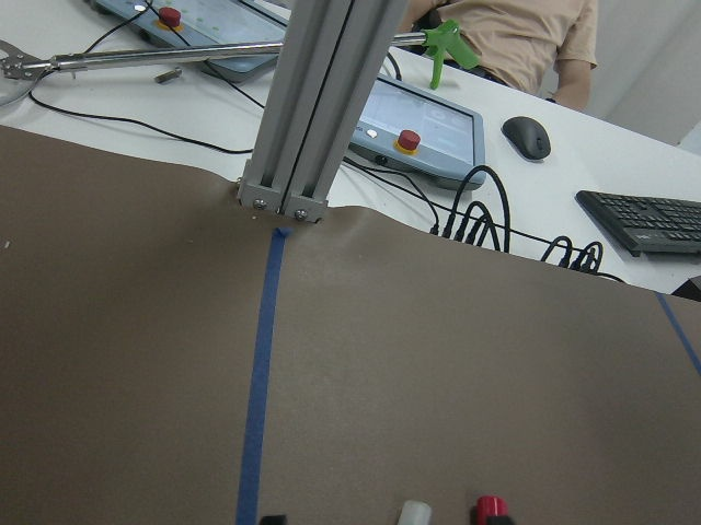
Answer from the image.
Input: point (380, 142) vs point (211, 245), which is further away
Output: point (380, 142)
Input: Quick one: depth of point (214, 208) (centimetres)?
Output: roughly 38.6 cm
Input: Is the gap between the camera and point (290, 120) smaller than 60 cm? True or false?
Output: true
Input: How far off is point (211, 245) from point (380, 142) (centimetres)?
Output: roughly 38.8 cm
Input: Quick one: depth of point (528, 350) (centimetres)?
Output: roughly 40.2 cm
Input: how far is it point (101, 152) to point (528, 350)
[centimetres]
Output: roughly 36.5 cm
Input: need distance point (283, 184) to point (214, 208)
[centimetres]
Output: roughly 5.6 cm
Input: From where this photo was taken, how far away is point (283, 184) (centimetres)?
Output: roughly 38.2 cm
